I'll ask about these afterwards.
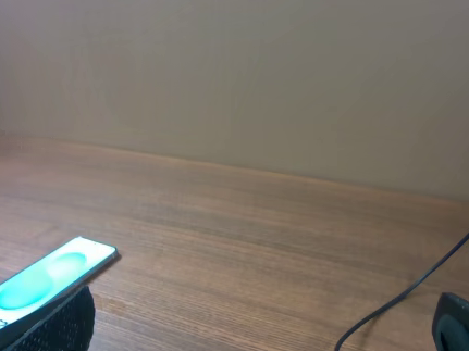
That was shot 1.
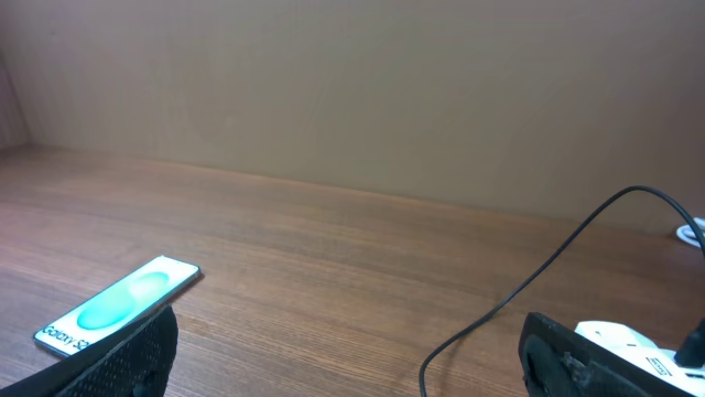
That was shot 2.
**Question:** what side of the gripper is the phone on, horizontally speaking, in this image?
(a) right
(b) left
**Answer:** (b)

